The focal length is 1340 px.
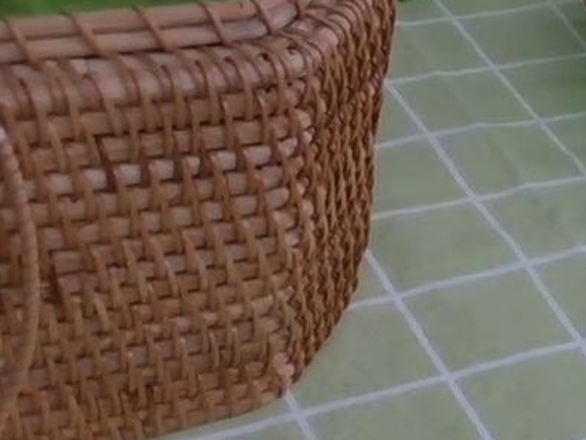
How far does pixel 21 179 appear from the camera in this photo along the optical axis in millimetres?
307

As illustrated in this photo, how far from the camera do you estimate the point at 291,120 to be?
1.069ft

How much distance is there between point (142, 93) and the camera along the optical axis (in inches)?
12.12

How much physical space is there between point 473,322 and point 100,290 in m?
0.145

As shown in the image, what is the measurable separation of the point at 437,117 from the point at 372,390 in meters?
0.157

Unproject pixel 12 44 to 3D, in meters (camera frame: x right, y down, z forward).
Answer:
(-0.057, -0.036, 0.301)

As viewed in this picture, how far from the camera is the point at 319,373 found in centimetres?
41.0

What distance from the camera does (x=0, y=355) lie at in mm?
339

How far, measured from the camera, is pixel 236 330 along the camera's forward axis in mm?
365

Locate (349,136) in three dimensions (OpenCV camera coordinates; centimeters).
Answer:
(1.5, -2.2, 35.7)

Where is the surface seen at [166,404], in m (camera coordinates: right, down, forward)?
(-0.034, 0.050, 0.374)

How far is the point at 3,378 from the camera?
34.3 cm

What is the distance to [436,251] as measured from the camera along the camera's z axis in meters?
0.465

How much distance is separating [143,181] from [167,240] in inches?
0.77

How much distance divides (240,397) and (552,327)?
0.115 meters

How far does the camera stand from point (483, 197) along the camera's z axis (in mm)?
493
